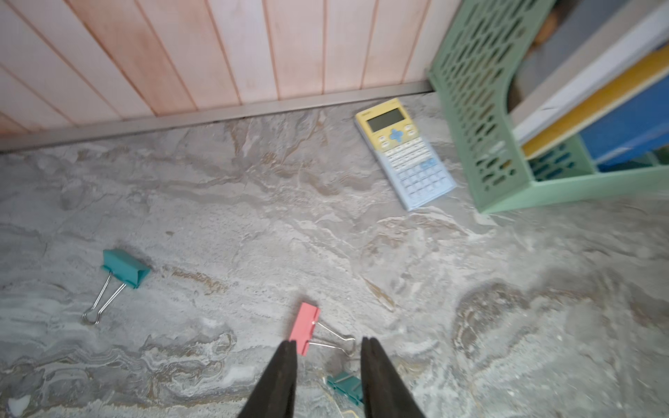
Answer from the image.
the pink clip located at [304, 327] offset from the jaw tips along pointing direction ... 4.9 inches
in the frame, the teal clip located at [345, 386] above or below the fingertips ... Below
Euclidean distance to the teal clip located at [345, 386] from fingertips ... 7.5 inches
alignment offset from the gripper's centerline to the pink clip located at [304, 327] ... Left 1.1 inches, down 5.7 inches
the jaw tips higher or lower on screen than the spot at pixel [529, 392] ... Higher
